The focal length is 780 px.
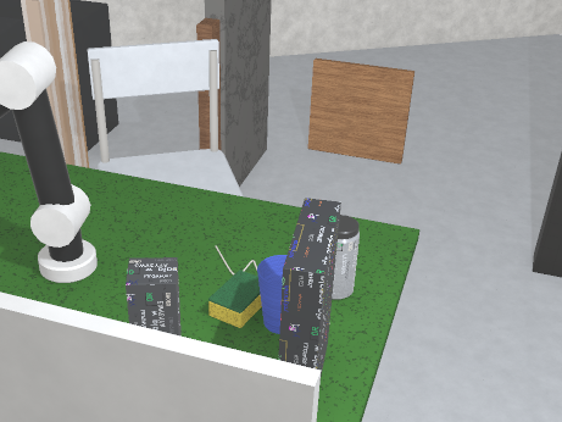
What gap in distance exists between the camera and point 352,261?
4.559 feet

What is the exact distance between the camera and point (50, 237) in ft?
4.574

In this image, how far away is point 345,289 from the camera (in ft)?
4.639

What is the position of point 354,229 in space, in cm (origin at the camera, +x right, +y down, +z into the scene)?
(12.6, 3.3, 135.8)

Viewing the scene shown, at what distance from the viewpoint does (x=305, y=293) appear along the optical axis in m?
1.039

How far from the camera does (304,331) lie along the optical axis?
107.3cm

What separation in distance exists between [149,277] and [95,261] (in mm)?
375

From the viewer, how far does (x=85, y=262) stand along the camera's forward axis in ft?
4.728

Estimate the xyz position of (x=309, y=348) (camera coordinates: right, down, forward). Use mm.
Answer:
(40, 193, 1087)

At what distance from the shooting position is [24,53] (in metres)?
1.262

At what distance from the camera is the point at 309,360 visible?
1098 millimetres

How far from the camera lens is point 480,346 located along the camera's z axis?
102.35 inches

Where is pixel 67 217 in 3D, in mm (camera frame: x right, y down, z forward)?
(-379, 12, 1367)

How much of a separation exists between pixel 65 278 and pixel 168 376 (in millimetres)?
830
